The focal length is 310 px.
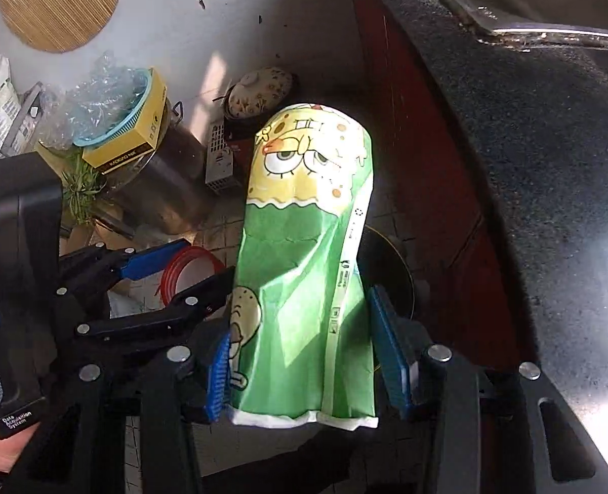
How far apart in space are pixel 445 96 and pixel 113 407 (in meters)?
0.240

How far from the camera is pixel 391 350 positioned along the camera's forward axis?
0.087 meters

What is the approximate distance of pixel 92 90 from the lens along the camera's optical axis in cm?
59.6

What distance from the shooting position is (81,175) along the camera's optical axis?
2.538 ft

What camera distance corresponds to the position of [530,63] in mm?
168

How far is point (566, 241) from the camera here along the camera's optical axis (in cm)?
12.9

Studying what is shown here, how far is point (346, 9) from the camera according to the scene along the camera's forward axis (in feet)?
2.354

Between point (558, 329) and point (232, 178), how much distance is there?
1.027 m

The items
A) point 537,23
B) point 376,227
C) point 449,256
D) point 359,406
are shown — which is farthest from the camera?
point 376,227

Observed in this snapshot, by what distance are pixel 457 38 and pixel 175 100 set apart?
1.067 m

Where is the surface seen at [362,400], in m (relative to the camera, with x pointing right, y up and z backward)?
(0.022, -0.058, -0.105)

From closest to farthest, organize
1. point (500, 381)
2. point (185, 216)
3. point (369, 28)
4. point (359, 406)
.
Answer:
point (500, 381)
point (359, 406)
point (369, 28)
point (185, 216)

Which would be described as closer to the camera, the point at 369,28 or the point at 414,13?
the point at 414,13

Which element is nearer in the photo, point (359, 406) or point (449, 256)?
point (359, 406)

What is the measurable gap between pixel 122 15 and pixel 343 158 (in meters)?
0.990

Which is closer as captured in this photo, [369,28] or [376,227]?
[369,28]

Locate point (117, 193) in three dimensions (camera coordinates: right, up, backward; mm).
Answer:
(-595, 157, -851)

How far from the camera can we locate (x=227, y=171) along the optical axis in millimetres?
1019

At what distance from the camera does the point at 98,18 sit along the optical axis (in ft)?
1.917

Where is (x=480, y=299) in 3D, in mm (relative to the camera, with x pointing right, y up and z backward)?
(203, -65, -315)

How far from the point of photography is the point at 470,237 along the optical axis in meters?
0.316

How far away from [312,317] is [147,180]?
3.043ft

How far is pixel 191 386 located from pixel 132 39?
1.063 m
